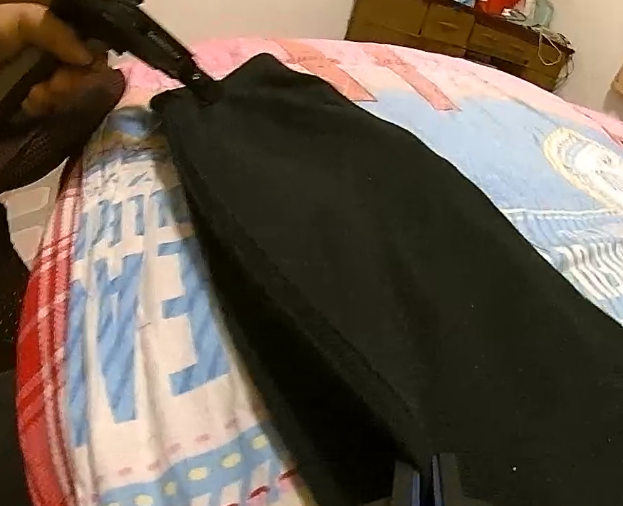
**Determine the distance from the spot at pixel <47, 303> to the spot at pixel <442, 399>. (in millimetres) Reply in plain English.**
The distance of the spot at pixel <47, 303> from the spot at pixel <442, 399> is about 205 millimetres.

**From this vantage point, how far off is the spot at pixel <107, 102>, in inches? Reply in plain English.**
The spot at pixel <107, 102> lies at roughly 14.8 inches from the camera.

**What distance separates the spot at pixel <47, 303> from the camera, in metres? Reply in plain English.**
The camera is separated from the spot at pixel <47, 303> by 0.207 metres.

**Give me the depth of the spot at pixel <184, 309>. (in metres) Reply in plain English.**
The distance from the camera to the spot at pixel <184, 309> is 0.198 metres.

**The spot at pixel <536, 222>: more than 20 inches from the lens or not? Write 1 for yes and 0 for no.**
0

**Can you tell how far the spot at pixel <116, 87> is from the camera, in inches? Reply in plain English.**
Measured from the camera, the spot at pixel <116, 87> is 15.7 inches away.

